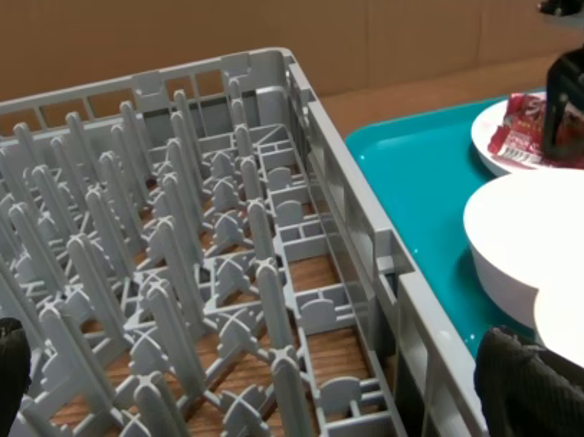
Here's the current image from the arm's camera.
What's the fingertip-to-target distance if the target is the round pale plate @ (491,121)? Round it.
41 cm

Say how far the tool tip is from the white bowl @ (561,223). Round it.
28 cm

Along the line the hand is pointing, how far ahead of the fingertips does the red snack wrapper @ (514,143) lie? Round it.
29 cm

